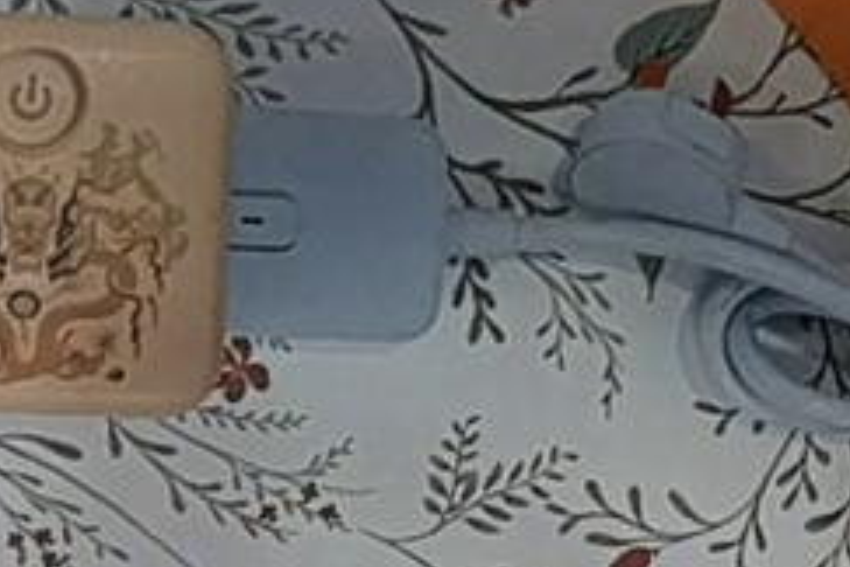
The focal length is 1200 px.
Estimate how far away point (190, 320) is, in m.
0.162
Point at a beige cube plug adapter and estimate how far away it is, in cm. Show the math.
Position in the image: (36, 159)
Edge pixels: (27, 412), (45, 17)
Span in the image = √((45 - 27)² + (412 - 17)²) = 395 px
Real span ≈ 5.5 cm
Depth = focal length × real span / span in the image = 1200 × 5.5 / 395 = 16.7 cm
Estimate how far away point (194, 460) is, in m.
0.243
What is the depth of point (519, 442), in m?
0.261
